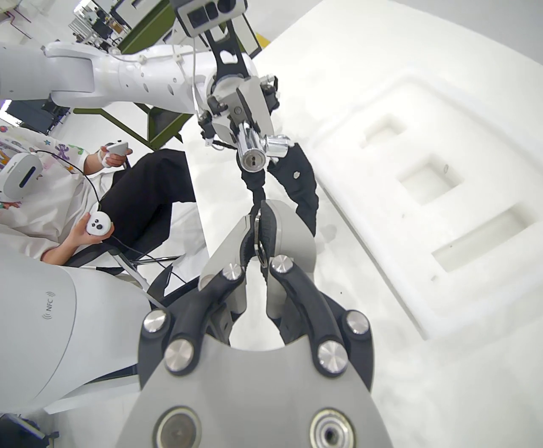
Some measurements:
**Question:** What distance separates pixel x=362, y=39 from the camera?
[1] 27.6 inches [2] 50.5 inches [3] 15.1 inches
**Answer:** 3

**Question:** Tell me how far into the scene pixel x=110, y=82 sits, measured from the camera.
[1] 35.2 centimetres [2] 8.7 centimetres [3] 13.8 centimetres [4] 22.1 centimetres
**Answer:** 1

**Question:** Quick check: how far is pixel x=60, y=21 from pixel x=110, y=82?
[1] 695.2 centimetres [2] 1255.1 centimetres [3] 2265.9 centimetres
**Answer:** 1

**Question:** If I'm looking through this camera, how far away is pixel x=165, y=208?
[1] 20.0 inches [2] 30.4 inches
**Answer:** 2

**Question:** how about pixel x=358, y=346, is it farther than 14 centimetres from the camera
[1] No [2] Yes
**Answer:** 1

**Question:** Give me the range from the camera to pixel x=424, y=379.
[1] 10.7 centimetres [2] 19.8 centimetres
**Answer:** 2

